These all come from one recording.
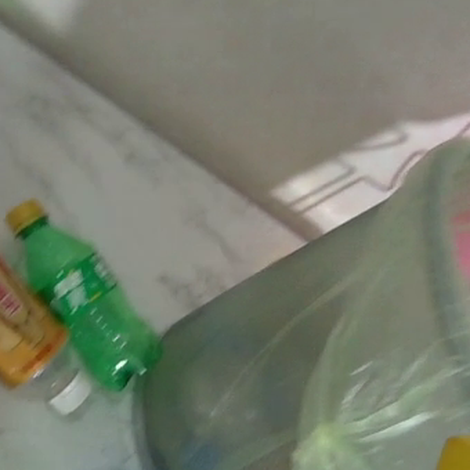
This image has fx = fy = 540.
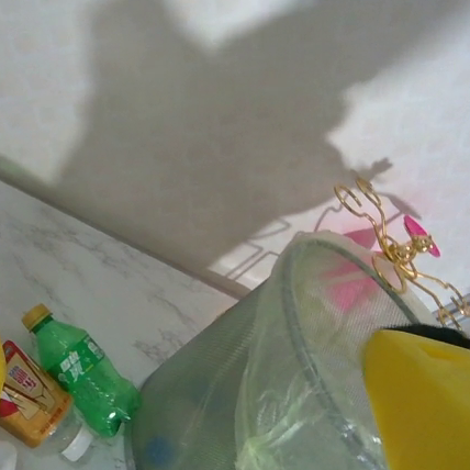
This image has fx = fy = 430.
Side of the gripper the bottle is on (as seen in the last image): left
